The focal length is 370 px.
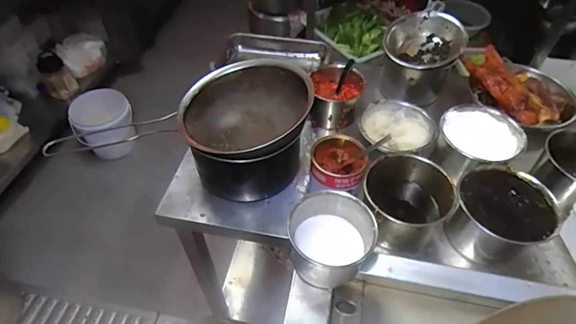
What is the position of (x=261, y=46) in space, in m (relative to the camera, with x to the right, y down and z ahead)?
(-0.077, -0.330, 1.058)

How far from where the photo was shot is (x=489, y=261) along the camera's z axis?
2.084 ft

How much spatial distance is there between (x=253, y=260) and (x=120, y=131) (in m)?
0.98

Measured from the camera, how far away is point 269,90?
0.75 meters

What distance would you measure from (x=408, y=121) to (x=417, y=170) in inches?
7.50

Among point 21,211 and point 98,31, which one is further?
point 98,31

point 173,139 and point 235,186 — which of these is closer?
point 235,186

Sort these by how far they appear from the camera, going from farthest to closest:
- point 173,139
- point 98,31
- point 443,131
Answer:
1. point 98,31
2. point 173,139
3. point 443,131

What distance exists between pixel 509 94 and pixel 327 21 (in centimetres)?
129.1

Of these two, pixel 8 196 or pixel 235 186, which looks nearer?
pixel 235 186

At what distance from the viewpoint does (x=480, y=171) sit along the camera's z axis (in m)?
0.66

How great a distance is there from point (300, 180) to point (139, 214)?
1213 mm

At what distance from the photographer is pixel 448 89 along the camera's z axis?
38.74 inches

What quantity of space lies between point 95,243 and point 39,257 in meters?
0.21

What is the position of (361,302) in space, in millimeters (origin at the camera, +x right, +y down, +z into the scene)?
(127, 243, 640)

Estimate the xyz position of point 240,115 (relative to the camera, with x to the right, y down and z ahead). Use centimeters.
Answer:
(-9.5, -9.3, 74.1)

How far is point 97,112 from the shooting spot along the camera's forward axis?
145.0 centimetres

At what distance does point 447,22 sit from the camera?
2.702ft

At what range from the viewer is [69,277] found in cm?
154.6

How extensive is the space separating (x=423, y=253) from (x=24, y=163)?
1586 millimetres

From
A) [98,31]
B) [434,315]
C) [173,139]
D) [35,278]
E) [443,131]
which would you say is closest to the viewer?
[434,315]

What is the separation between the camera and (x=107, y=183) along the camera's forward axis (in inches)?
67.36

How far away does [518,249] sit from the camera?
0.59 metres
